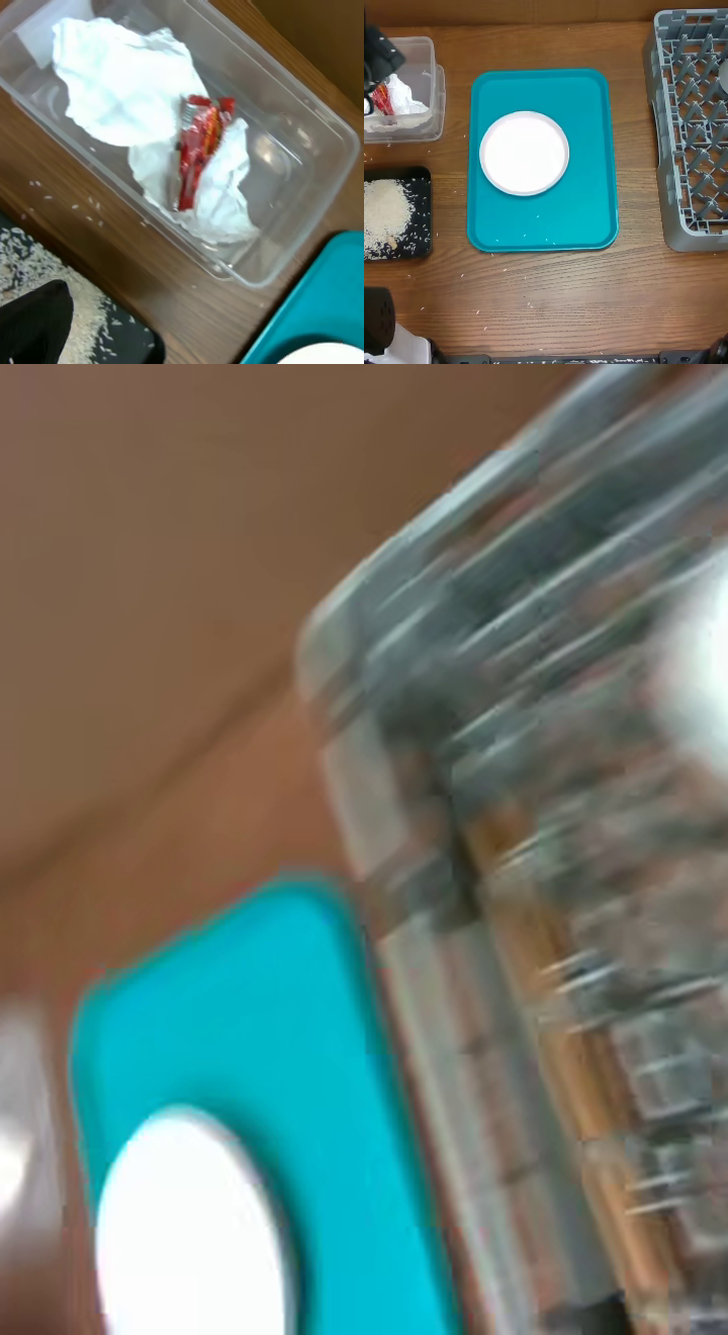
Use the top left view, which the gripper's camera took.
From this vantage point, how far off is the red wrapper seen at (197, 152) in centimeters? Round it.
35
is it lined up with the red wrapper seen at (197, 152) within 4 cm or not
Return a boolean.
False
